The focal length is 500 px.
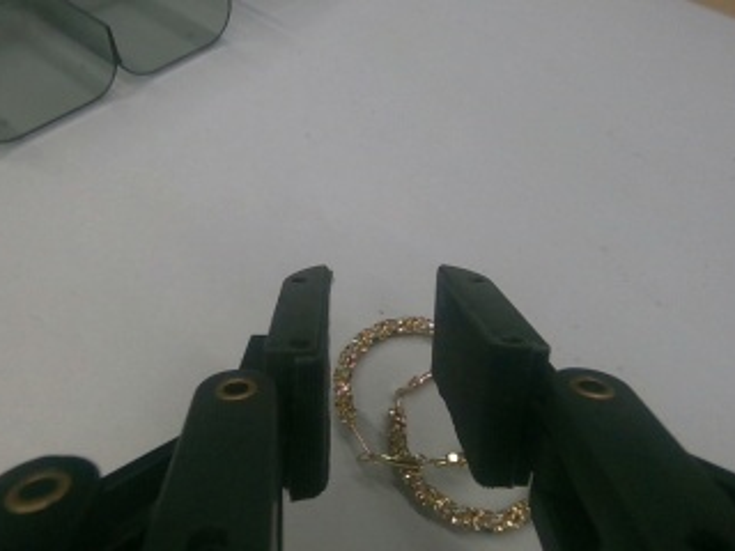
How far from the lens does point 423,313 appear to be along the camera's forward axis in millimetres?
152

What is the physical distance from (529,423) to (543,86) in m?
0.204

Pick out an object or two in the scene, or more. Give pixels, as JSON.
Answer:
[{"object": "gold hoop earrings", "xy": [393, 423]}]

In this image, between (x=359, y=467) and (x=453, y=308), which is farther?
(x=359, y=467)

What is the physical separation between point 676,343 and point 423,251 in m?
0.081

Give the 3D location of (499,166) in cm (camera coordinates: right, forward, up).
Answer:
(5.1, 19.8, 4.2)

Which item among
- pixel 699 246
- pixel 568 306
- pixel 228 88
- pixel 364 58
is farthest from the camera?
pixel 364 58

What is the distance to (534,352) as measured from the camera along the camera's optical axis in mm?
71

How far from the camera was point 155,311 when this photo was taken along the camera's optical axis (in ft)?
0.460

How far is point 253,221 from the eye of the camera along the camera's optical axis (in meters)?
0.165

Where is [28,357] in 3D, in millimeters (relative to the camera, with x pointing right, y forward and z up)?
(-91, 127, -22)

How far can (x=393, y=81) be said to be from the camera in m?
0.224

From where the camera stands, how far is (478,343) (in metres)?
0.074

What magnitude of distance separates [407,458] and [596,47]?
241 millimetres

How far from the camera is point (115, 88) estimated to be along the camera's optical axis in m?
0.197

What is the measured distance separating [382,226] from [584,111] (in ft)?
0.396

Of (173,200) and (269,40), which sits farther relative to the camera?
(269,40)

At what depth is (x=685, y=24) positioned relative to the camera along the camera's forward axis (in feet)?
0.965
